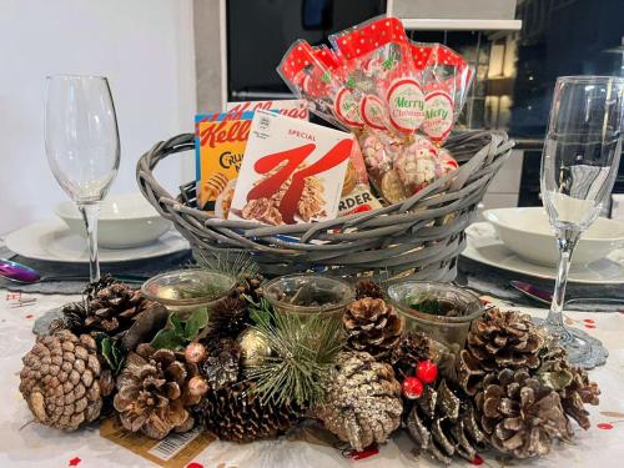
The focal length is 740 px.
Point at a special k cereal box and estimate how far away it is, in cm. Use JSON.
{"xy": [291, 171], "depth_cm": 79.1}
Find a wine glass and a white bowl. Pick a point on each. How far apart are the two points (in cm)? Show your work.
Wine glass: at (82, 145), depth ≈ 80.4 cm
White bowl: at (119, 221), depth ≈ 94.3 cm
Offset across the image ≈ 8.0 cm
Depth offset = 94.3 − 80.4 = 13.9 cm
Distance = √(offset across the image² + depth offset²) = √(8.0² + 13.9²) = 16.0 cm
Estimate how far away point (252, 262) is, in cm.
71.5
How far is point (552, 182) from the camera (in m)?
0.750
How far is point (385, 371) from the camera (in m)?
0.605
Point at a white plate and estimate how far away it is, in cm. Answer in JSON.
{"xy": [76, 246], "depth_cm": 99.5}
